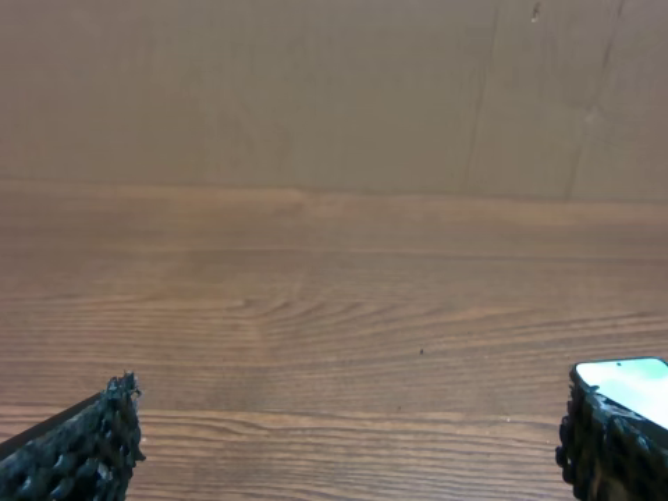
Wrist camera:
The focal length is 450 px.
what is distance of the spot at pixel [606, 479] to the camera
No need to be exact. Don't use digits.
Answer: Three inches
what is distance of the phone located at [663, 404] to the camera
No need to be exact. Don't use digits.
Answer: Twelve inches
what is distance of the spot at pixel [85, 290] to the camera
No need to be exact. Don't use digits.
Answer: Seventeen inches
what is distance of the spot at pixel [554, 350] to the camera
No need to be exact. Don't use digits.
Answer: Fourteen inches
